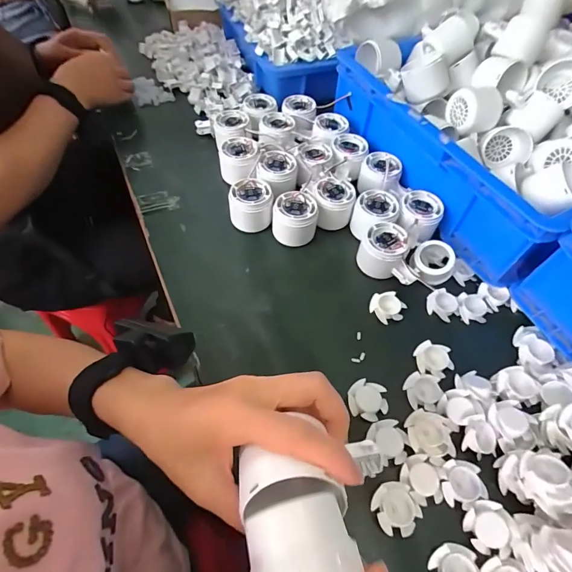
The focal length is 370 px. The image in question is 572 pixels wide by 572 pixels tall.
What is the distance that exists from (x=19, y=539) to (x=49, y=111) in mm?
551

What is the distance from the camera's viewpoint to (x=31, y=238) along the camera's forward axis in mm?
617

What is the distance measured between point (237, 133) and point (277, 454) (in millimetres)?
493

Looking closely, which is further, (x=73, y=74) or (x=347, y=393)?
(x=73, y=74)

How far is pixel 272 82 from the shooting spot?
64.8cm

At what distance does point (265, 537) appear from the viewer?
17.4 centimetres

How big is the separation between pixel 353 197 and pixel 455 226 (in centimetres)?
14.2

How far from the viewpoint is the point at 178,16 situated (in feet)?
2.604

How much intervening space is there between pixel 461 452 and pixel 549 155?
1.208ft

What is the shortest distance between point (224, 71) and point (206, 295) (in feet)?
1.525

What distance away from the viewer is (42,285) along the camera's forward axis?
680mm

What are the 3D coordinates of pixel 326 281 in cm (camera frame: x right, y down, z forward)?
(5.2, -0.6, 46.7)

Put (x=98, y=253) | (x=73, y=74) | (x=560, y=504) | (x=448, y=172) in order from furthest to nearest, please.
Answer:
(x=98, y=253)
(x=73, y=74)
(x=448, y=172)
(x=560, y=504)

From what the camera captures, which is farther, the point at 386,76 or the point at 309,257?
the point at 386,76

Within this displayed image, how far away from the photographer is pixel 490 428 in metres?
0.355

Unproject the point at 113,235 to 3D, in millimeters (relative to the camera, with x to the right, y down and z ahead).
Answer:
(-321, -94, 683)

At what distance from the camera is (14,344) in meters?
0.320

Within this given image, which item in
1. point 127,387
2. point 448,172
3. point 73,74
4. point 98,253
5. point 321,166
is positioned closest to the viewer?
point 127,387

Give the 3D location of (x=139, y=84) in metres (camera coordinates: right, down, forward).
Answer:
(-0.275, -0.377, 0.687)

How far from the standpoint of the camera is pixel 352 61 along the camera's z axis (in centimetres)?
56.6

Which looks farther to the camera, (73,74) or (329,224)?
(73,74)

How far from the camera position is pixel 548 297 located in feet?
1.350

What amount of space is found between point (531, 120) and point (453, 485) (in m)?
0.478
